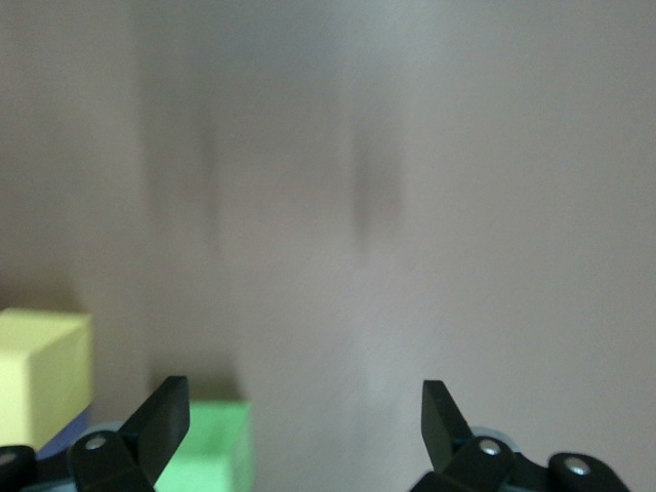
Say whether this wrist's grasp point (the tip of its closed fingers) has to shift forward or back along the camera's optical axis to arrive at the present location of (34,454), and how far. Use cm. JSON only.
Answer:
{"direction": "back", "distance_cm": 6.2}

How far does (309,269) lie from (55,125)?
0.612 ft

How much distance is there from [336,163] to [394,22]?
0.092m

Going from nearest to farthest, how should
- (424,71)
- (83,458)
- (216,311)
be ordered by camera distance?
1. (83,458)
2. (424,71)
3. (216,311)

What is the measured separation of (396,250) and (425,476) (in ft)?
0.603

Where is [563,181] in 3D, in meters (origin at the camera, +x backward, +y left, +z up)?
(-0.255, -0.150, 0.044)

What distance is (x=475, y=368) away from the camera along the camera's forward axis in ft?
0.901

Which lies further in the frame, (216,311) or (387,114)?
(216,311)

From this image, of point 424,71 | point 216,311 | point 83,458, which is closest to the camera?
point 83,458

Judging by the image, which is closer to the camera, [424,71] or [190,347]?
[424,71]

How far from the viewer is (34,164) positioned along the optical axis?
0.256 m

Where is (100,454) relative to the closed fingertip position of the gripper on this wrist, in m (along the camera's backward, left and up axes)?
(0.064, 0.048, 0.010)

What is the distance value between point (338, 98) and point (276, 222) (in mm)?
88

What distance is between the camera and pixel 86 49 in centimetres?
24.5

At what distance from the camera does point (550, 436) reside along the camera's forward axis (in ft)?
0.925

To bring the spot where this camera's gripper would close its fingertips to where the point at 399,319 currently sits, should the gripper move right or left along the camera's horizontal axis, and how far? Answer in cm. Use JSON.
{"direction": "right", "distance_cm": 5.6}

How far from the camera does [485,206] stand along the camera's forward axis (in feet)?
0.845

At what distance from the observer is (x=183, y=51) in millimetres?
244

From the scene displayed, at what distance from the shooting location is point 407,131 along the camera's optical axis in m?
0.251

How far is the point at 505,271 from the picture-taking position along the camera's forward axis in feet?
0.866

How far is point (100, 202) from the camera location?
259mm

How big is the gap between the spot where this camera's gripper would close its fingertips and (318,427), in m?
0.135

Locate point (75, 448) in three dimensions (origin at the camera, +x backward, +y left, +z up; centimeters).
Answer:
(-10.3, 6.7, -5.2)

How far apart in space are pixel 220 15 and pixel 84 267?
18.5 cm

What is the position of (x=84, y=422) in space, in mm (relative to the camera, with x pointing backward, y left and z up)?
(-280, 175, -122)

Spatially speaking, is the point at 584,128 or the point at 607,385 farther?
the point at 607,385

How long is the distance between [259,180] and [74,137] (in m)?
0.122
